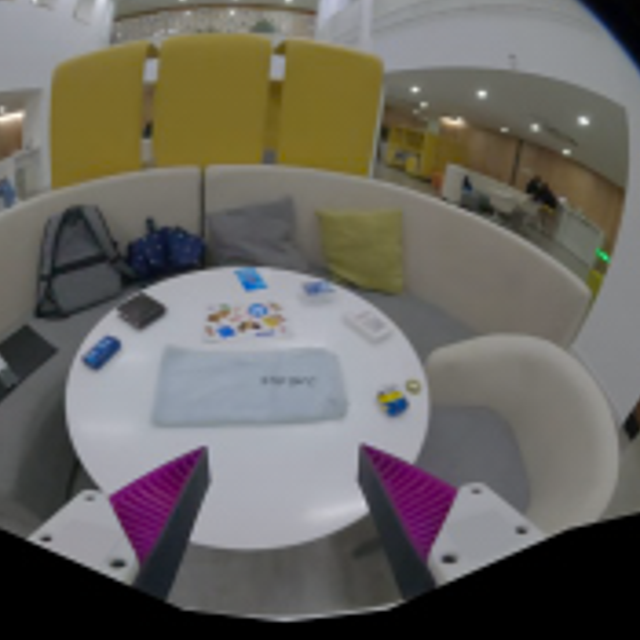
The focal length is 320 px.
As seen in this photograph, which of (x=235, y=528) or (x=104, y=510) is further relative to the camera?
(x=235, y=528)

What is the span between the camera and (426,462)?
2.474ft

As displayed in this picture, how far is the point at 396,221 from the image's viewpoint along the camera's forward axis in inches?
57.91

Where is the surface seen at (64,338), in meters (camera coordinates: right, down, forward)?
(-0.952, 0.060, 0.914)

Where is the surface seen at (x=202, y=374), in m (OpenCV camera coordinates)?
(-0.237, 0.111, 0.615)

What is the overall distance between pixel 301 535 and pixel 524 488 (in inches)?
29.20

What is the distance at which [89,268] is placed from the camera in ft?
3.548

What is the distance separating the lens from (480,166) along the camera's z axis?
7429 millimetres

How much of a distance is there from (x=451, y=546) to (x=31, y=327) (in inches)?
58.45

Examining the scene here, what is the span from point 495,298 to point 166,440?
138.0 centimetres

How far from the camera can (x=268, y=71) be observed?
3.998 feet

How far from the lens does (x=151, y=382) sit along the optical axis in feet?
1.909

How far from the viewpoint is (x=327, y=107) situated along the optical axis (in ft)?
4.690

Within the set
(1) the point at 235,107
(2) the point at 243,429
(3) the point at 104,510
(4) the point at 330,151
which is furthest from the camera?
(4) the point at 330,151

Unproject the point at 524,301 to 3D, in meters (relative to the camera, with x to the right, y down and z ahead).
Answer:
(0.902, -0.087, 1.186)

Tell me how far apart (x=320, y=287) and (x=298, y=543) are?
670mm

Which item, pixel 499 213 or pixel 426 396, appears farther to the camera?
pixel 499 213

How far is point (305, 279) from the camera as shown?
999mm

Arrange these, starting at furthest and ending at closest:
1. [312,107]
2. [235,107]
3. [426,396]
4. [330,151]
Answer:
[330,151] → [312,107] → [235,107] → [426,396]

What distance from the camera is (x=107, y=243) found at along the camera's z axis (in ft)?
3.668

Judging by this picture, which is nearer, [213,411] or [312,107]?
[213,411]

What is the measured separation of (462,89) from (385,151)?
125.88 inches

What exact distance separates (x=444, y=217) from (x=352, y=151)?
65.2 centimetres
